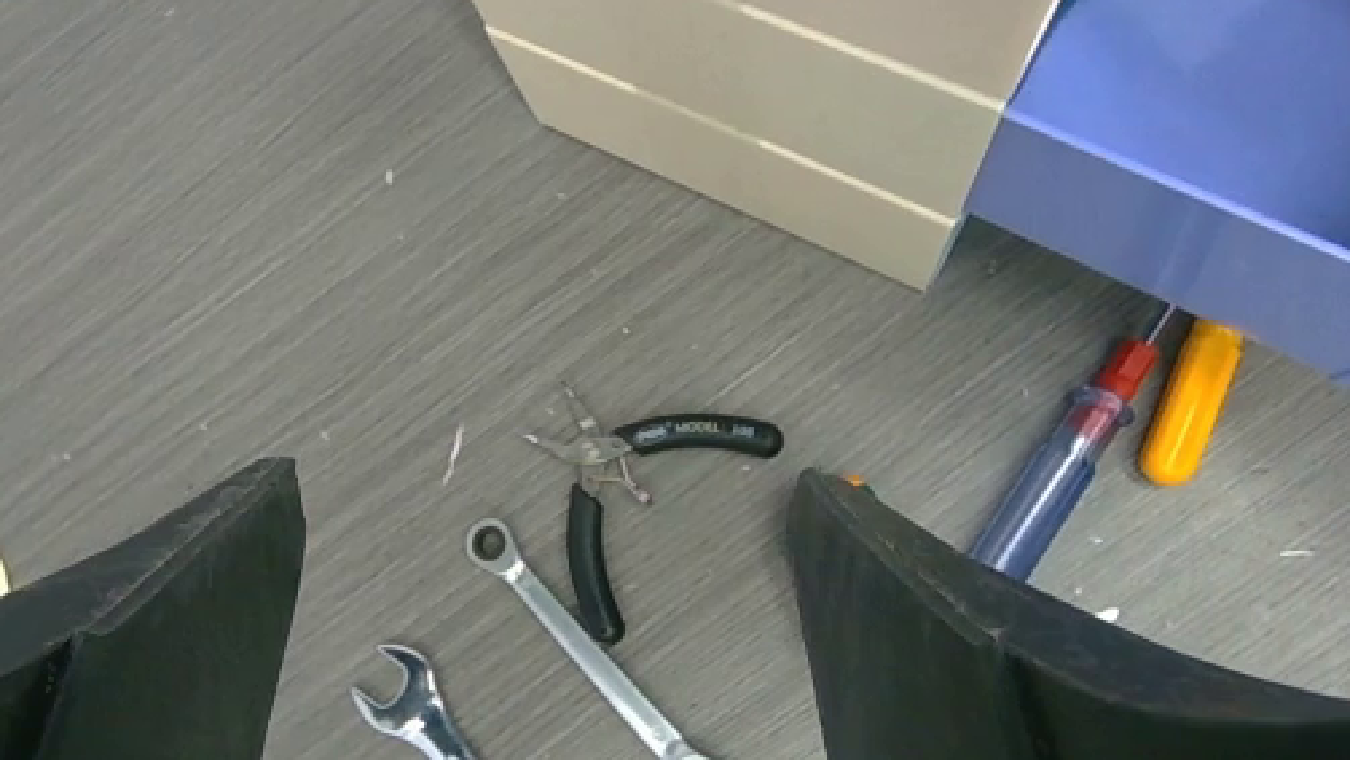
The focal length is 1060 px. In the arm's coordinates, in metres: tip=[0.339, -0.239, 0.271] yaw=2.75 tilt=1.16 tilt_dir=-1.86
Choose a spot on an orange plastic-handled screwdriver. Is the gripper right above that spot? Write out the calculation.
Orange plastic-handled screwdriver: at (1198, 382)
Spot straight below the gripper: (694, 588)
Gap right in the picture ≈ 0.171 m
Gap up in the picture ≈ 0.065 m
Picture right, in the arm's axes = (cos(yaw), sin(yaw)) = (cos(2.75), sin(2.75)) = (-0.924, 0.382)
Picture up, in the arm's axes = (-sin(yaw), cos(yaw)) = (-0.382, -0.924)
Move = gap right × picture right + gap up × picture up = 0.171 × (-0.924, 0.382) + 0.065 × (-0.382, -0.924) = (-0.183, 0.005) m
New position = tip + move = (0.339, -0.239) + (-0.183, 0.005) = (0.156, -0.234) m
Distance to move = √((-0.183)² + 0.005²) = 0.183 m
Lined up (within 0.02 m)? 0.183 ≥ 0.02, so no
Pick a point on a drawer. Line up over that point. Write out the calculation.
Drawer: at (806, 200)
Spot straight below the gripper: (694, 588)
Gap right in the picture ≈ 0.045 m
Gap up in the picture ≈ 0.126 m
Picture right, in the arm's axes = (cos(yaw), sin(yaw)) = (cos(2.75), sin(2.75)) = (-0.924, 0.382)
Picture up, in the arm's axes = (-sin(yaw), cos(yaw)) = (-0.382, -0.924)
Move = gap right × picture right + gap up × picture up = 0.045 × (-0.924, 0.382) + 0.126 × (-0.382, -0.924) = (-0.090, -0.099) m
New position = tip + move = (0.339, -0.239) + (-0.090, -0.099) = (0.249, -0.338) m
Distance to move = √((-0.090)² + (-0.099)²) = 0.134 m
Lined up before moving (within 0.02 m)? 0.134 ≥ 0.02, so no
